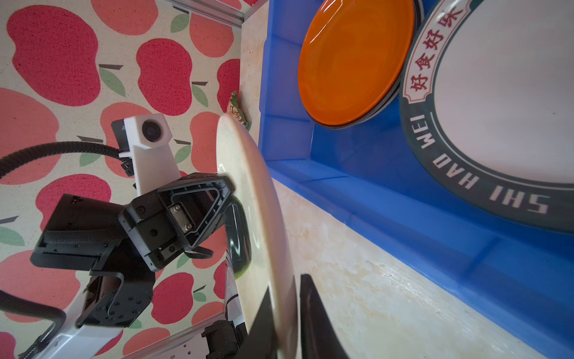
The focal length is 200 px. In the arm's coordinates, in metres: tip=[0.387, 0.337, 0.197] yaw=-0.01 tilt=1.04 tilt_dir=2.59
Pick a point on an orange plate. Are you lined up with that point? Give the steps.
Orange plate: at (359, 34)
Going straight down, the gripper lands at: (386, 246)
Error right in the image ~ -0.068 m
Error up in the image ~ 0.198 m
Image right, in the arm's axes = (cos(yaw), sin(yaw)) = (cos(-0.01), sin(-0.01)) = (1.000, -0.010)
Image up, in the arm's axes = (-sin(yaw), cos(yaw)) = (0.010, 1.000)
Move = error right * image right + error up * image up = -0.068 * (1.000, -0.010) + 0.198 * (0.010, 1.000) = (-0.066, 0.199) m
Target = tip + move = (0.387, 0.337) + (-0.066, 0.199) = (0.321, 0.536) m
Distance to move = sqrt((-0.066)**2 + 0.199**2) = 0.210 m
Lined up (within 0.02 m)? 0.210 >= 0.02, so no
